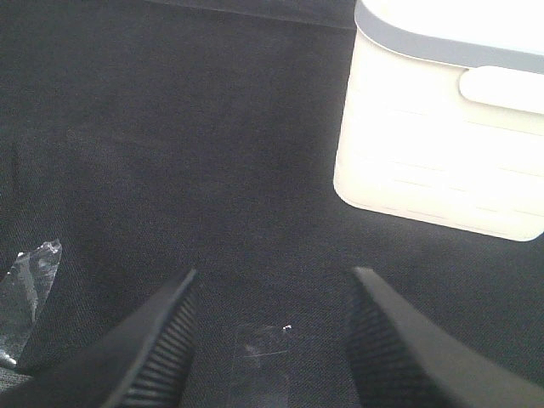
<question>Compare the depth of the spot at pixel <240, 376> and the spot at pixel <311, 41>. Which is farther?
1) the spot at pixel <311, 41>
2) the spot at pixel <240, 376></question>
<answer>1</answer>
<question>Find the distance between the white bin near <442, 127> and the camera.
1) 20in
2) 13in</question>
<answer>2</answer>
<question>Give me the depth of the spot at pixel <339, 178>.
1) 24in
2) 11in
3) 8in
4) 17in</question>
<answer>4</answer>
